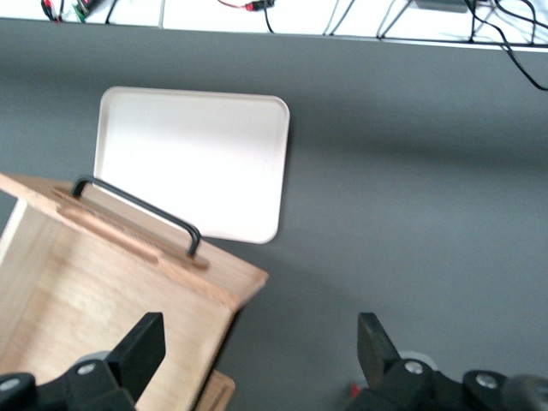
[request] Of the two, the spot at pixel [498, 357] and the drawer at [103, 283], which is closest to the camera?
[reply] drawer at [103, 283]
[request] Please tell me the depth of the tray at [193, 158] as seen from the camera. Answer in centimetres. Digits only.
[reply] 63.8
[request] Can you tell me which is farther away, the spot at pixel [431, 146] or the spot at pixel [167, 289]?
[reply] spot at pixel [431, 146]
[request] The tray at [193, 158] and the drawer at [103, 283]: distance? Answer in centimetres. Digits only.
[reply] 28.9
